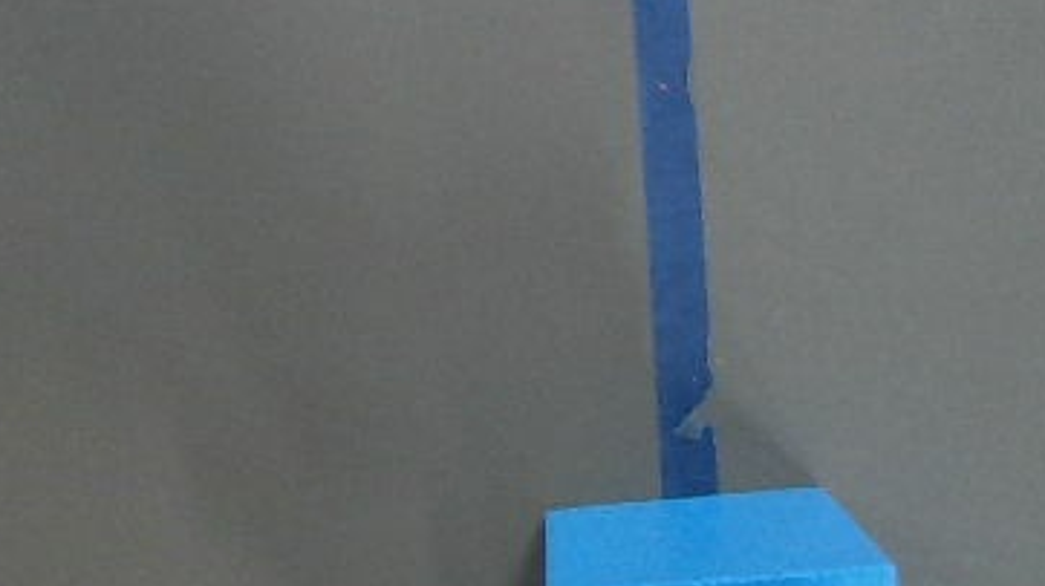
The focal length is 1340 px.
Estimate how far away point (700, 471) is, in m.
0.232
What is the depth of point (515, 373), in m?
0.232
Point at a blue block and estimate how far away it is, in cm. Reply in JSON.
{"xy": [777, 558], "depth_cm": 19.3}
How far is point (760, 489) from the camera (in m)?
0.232
